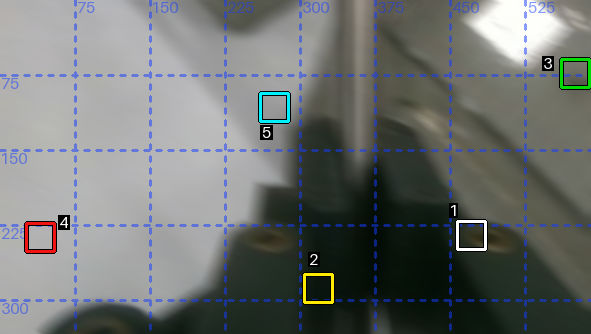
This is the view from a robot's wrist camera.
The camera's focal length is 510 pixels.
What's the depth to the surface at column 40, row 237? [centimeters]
Around 17.3 cm.
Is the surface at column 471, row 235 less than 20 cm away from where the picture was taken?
yes
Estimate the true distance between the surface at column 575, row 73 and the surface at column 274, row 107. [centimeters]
~16.1 cm
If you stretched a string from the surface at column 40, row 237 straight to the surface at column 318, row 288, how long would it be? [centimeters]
Somewhere around 13.2 cm.
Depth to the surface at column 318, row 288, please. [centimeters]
About 7.6 cm.
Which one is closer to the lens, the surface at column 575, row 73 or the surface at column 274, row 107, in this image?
That would be the surface at column 274, row 107.
